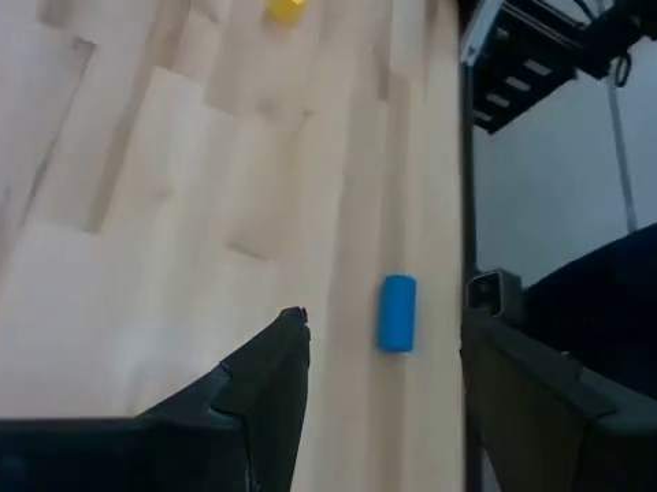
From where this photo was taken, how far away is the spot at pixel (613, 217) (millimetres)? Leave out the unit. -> 2053
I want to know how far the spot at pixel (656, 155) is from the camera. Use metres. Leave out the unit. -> 2.27
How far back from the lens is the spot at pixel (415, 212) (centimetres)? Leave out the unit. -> 44
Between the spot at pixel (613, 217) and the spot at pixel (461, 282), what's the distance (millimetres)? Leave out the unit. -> 2040
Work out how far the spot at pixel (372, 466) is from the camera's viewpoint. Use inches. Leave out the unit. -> 13
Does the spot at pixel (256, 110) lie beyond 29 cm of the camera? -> Yes.
